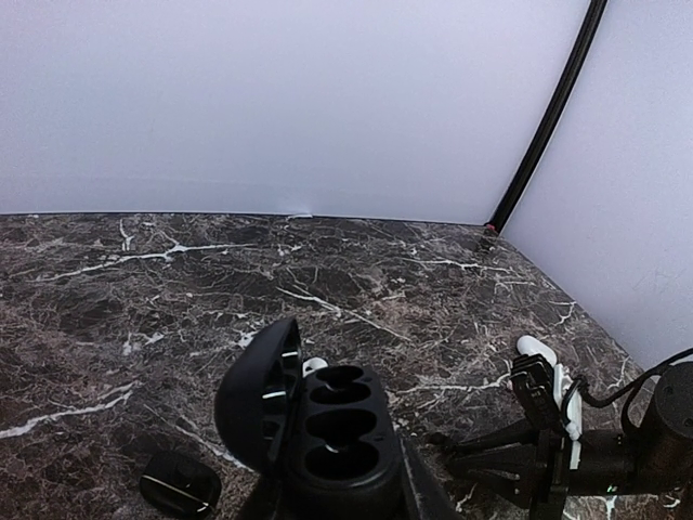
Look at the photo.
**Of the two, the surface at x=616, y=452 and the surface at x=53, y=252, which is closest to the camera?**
The surface at x=616, y=452.

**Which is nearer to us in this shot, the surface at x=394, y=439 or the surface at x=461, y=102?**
The surface at x=394, y=439.

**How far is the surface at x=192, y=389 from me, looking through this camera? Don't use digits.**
Twenty-eight centimetres.

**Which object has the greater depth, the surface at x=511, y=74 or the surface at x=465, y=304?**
The surface at x=511, y=74.

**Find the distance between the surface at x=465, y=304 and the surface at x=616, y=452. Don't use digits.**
Thirty-five centimetres.

